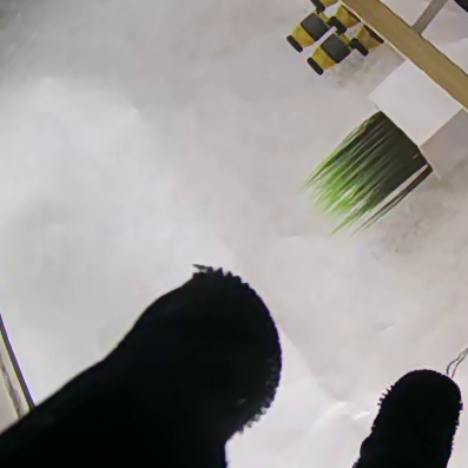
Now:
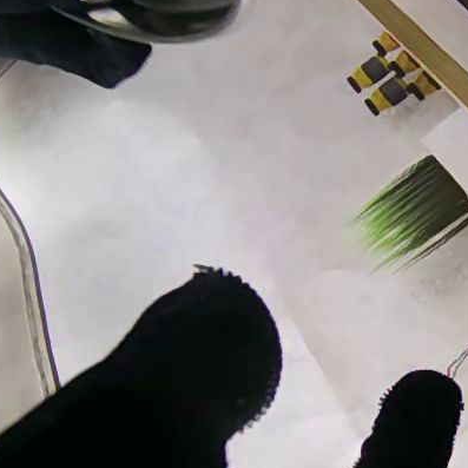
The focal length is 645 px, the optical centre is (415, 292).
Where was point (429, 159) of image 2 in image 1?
[379, 116]
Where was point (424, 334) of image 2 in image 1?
[388, 292]
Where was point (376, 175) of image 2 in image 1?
[326, 135]
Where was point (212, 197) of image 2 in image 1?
[160, 171]
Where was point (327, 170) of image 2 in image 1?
[275, 134]
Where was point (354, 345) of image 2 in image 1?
[319, 310]
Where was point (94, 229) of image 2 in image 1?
[40, 214]
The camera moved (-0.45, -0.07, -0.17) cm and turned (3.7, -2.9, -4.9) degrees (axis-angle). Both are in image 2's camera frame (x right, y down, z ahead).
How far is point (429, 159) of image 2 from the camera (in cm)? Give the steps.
In image 1: (379, 116)
Lens distortion: small
Corrected for the turn = (379, 116) rotated by (-3.7, 2.9, 4.9) degrees = (425, 159)
Parallax in x = 425 - 429 = -4 px, too small to triangulate
Depth by eye ≈ 67.0 cm
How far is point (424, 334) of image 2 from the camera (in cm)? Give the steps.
In image 1: (388, 292)
Lens distortion: small
Corrected for the turn = (388, 292) rotated by (-3.7, 2.9, 4.9) degrees = (419, 333)
Parallax in x = 419 - 424 = -5 px, too small to triangulate
Depth by eye ≈ 61.7 cm
